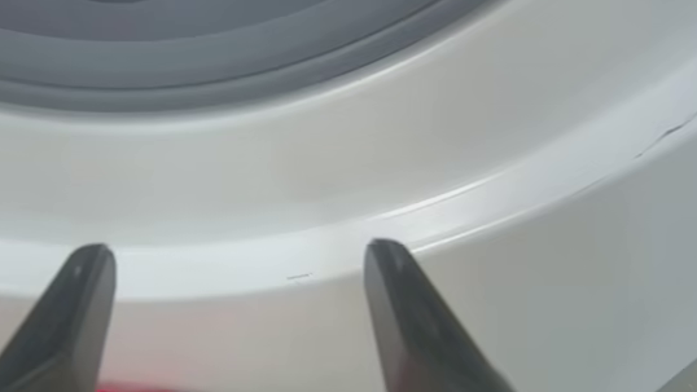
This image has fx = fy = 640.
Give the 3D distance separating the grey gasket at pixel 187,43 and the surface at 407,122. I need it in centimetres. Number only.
7.7
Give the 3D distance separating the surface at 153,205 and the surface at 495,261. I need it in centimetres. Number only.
13.2
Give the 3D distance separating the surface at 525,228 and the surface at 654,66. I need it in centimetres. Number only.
7.2
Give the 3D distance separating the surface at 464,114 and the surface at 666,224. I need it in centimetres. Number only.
9.6
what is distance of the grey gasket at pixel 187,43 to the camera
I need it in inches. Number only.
7.2
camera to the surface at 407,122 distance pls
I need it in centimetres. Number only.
21.5
